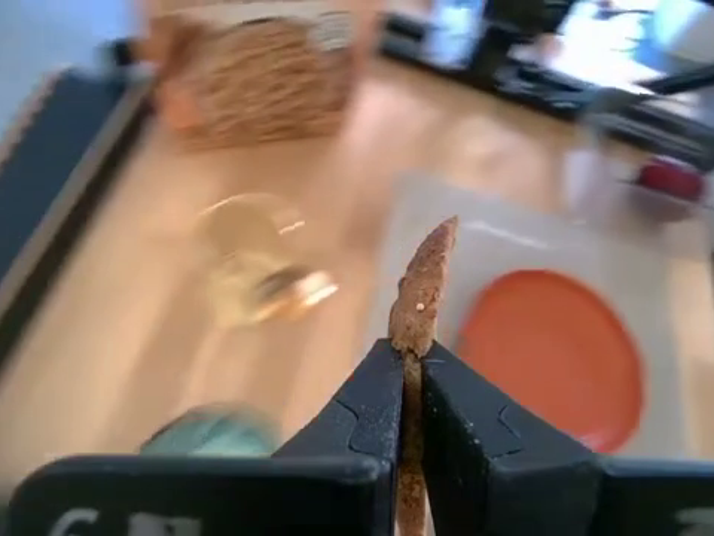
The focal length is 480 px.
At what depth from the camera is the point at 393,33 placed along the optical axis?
673mm

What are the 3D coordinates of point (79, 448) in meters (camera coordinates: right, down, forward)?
(-0.230, 0.150, 0.395)

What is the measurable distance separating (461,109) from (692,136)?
338mm

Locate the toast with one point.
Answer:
(424,291)

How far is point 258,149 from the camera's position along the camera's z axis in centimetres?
55.9

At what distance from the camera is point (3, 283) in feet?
1.424

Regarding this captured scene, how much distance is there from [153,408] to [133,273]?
133 millimetres

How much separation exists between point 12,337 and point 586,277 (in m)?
0.596

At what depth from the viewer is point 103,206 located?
49.0cm

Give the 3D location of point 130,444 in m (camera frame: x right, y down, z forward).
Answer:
(-0.192, 0.149, 0.404)

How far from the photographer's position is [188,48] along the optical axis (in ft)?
1.424

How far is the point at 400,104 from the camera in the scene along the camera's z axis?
63.4cm

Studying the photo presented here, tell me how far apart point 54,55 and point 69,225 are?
5.203ft

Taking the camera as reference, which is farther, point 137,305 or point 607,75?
point 607,75

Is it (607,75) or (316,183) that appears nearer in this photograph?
(316,183)

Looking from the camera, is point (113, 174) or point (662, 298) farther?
point (662, 298)

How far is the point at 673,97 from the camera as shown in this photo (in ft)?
2.185

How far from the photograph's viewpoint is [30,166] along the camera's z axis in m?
0.491
